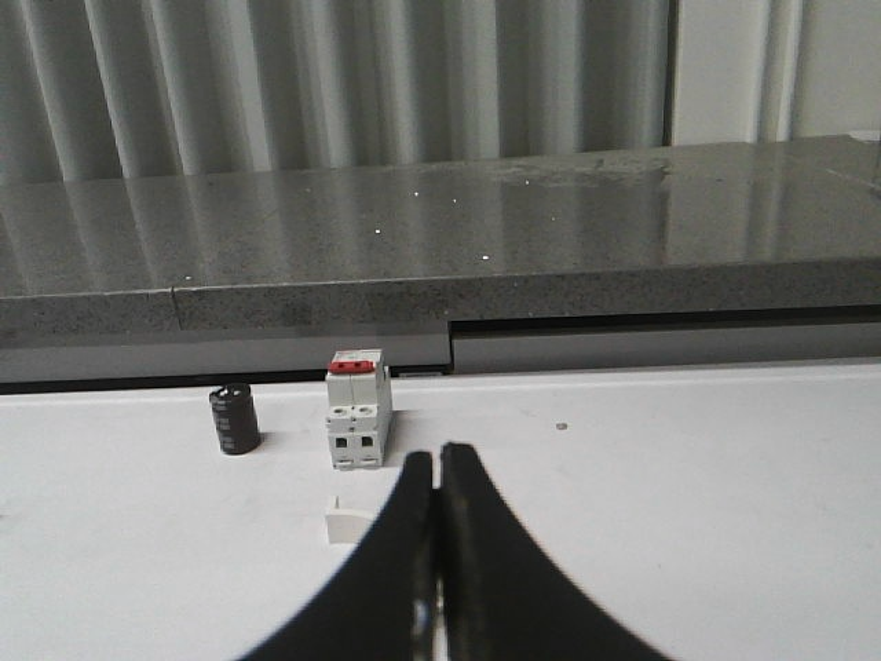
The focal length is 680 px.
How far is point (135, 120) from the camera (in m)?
1.10
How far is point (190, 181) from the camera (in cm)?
105.5
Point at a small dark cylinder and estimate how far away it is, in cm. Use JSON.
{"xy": [230, 400], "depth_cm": 48.4}
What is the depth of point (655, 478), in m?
0.45
